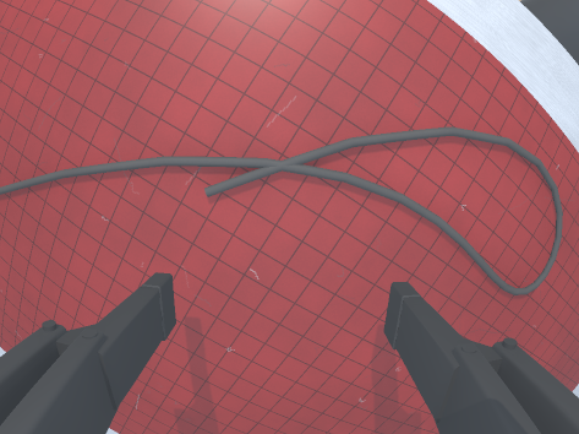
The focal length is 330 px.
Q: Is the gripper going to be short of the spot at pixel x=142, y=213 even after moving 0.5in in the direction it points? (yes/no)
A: yes
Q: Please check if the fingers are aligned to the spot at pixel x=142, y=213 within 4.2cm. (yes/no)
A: no
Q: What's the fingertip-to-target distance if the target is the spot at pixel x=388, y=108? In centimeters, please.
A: 10.2cm
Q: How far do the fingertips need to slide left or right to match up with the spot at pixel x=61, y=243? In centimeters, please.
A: left 12.7cm
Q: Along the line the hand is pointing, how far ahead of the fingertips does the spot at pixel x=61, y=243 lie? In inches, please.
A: 1.2in
